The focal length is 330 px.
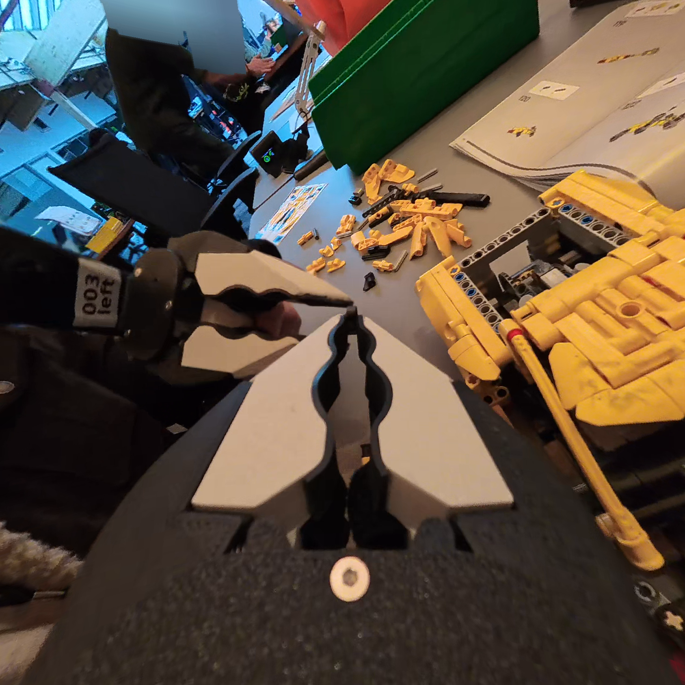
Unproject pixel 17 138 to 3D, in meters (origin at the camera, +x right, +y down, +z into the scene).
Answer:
(-4.758, -2.982, 5.134)

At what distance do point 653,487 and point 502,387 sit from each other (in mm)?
76

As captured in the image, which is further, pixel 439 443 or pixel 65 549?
pixel 65 549

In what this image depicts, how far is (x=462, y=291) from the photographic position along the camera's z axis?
181 mm

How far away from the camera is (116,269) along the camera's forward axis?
0.218m

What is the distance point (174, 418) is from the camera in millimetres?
413

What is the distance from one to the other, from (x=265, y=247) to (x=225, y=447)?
0.189m

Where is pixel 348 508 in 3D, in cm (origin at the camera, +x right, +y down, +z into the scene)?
(0.4, 10.4, 19.9)

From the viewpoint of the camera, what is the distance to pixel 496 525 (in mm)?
58

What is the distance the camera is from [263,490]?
0.217 feet

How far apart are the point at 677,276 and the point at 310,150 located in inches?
29.29

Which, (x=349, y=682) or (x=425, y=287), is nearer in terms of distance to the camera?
(x=349, y=682)

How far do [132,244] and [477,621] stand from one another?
17.824 feet

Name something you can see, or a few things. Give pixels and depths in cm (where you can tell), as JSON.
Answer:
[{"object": "small black pin", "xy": [351, 312]}, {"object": "half-built yellow lego car", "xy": [591, 314], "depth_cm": 11.3}, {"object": "grey worktop", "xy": [388, 259], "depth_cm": 32.7}]

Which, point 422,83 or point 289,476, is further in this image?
point 422,83

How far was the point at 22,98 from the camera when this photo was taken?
512.6 cm

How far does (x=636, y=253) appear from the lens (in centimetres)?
11.4

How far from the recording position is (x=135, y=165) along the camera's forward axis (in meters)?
1.154
